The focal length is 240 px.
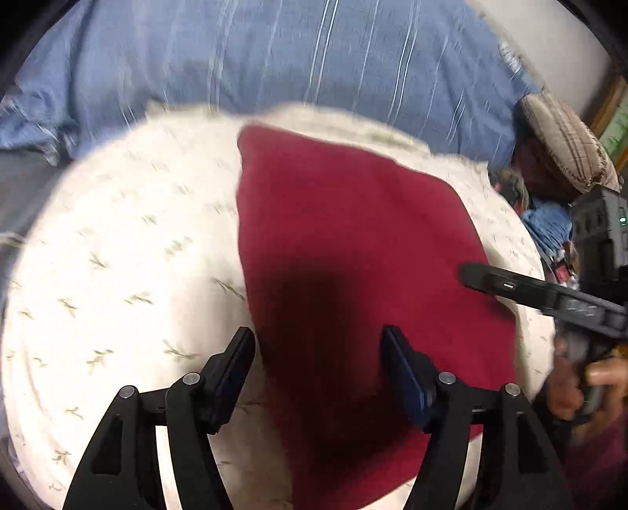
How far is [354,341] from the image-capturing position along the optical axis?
109 millimetres

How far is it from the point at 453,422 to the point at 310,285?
8.9 centimetres

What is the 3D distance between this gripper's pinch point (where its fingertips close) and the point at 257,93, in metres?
0.34

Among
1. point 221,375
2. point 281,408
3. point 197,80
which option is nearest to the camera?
point 221,375

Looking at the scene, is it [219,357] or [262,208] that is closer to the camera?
[219,357]

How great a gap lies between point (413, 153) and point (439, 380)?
0.36 meters

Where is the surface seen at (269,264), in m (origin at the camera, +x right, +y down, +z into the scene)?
(-0.025, -0.003, 0.123)

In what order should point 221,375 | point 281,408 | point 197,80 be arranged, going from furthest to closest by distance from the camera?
point 197,80
point 281,408
point 221,375

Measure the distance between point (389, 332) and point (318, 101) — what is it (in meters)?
0.33

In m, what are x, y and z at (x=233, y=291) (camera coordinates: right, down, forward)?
(-0.042, 0.011, 0.115)

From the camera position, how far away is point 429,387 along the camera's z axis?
0.07 m

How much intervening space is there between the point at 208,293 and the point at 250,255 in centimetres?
3.1

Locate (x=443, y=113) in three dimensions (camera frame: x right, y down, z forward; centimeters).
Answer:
(19.3, -24.0, 27.7)

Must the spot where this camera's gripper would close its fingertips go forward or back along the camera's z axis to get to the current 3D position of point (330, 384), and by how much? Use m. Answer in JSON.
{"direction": "back", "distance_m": 0.032}

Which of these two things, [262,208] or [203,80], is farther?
[203,80]

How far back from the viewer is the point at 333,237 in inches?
5.51

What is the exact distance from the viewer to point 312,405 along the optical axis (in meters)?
0.09

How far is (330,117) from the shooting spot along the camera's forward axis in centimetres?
30.4

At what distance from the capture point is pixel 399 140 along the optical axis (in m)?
0.32

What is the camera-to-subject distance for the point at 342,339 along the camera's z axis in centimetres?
10.9

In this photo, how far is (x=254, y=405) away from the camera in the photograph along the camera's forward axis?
0.09 m

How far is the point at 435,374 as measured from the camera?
72 millimetres

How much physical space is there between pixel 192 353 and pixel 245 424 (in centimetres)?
3.9

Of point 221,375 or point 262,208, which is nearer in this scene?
point 221,375

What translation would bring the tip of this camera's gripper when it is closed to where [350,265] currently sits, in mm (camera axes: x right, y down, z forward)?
(18, -37, 2)

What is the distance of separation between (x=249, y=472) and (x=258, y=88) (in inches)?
16.12

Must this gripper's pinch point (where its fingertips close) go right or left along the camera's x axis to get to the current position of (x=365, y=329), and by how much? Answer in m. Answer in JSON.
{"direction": "right", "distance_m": 0.024}
